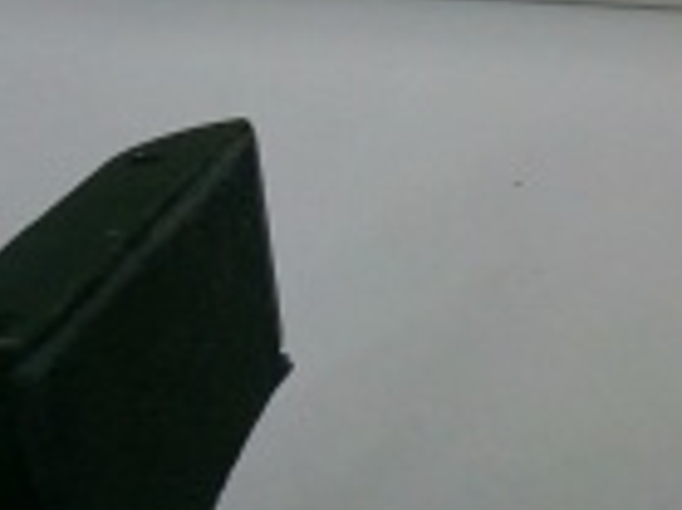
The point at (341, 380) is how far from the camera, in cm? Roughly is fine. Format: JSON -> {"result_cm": 19}
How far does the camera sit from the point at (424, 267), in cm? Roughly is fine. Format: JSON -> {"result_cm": 20}
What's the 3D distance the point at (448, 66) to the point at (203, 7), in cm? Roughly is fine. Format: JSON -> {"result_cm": 6}
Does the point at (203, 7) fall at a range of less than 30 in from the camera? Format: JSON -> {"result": true}
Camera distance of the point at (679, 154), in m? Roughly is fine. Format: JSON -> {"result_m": 0.21}
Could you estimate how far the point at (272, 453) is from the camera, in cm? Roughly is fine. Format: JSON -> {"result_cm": 18}
